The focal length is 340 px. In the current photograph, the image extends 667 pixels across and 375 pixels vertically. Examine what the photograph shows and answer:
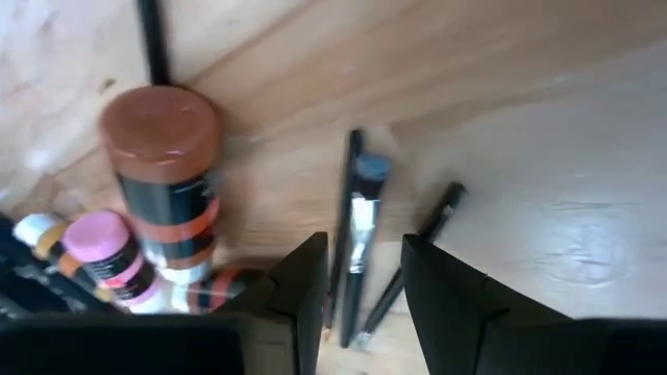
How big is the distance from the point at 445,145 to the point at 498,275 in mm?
50

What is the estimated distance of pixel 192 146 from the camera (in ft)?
0.329

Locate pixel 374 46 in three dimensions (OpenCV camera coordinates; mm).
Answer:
(9, -32, 76)

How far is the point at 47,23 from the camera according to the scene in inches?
4.84

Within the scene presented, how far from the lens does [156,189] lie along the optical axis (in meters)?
0.104

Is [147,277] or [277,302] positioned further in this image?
[147,277]

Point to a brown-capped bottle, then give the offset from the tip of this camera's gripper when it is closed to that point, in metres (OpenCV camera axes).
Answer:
[165, 177], offset (-0.061, -0.022, -0.008)

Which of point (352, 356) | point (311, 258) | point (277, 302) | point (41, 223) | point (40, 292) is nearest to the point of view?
point (277, 302)

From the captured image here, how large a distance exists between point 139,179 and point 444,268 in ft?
0.293

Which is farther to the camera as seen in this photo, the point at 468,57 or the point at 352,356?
the point at 352,356

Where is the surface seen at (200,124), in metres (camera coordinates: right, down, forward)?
(-0.041, -0.020, 0.104)

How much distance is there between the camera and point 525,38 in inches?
2.45

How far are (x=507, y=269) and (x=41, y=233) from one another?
34.9 centimetres

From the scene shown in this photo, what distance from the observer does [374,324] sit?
158 millimetres

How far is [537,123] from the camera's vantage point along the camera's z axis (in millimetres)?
71

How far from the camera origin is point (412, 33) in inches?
2.77

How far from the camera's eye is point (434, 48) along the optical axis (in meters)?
0.070

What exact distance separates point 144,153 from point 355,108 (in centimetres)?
6.1
